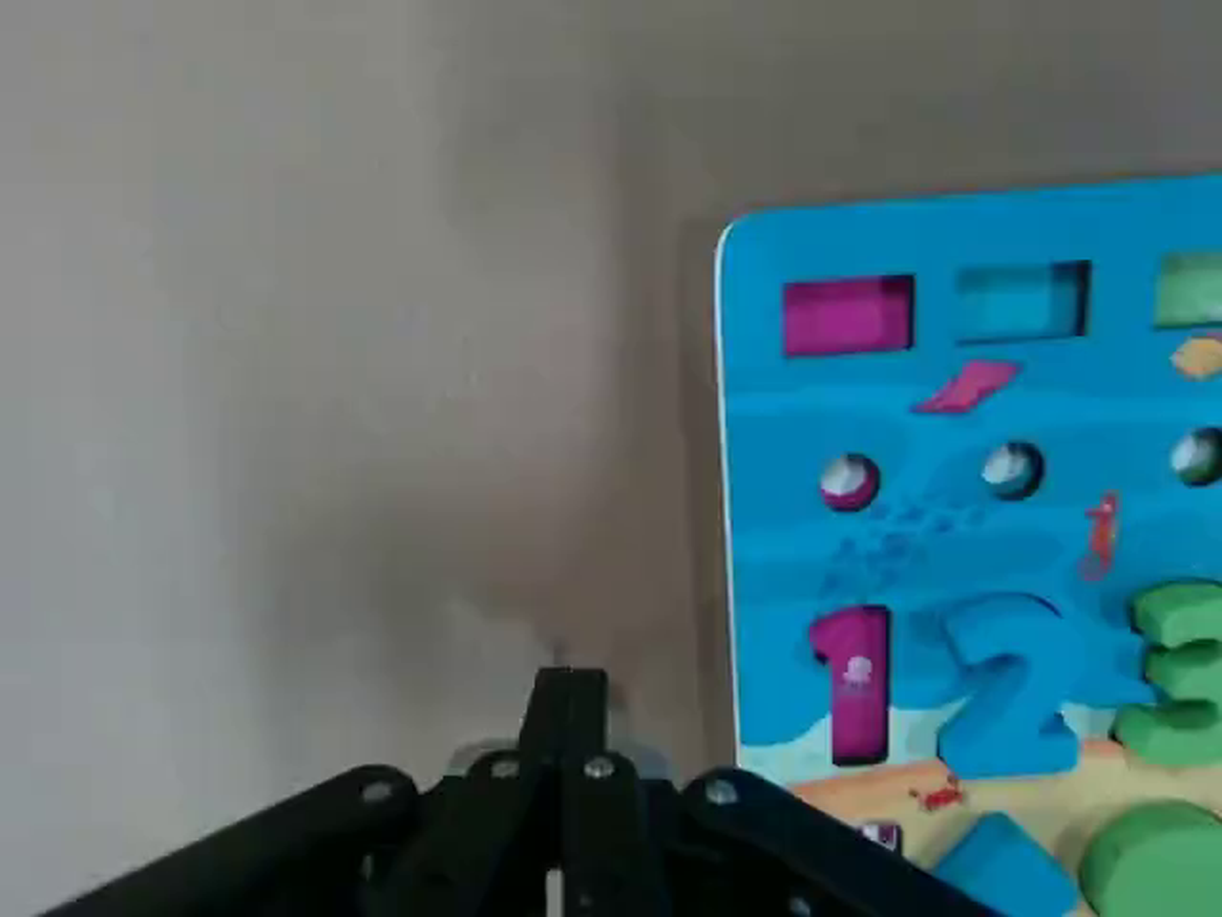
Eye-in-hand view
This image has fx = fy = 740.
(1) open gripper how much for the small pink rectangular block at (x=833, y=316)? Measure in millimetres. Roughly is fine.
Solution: roughly 13 mm
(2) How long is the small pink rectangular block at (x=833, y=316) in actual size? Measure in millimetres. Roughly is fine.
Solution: roughly 25 mm
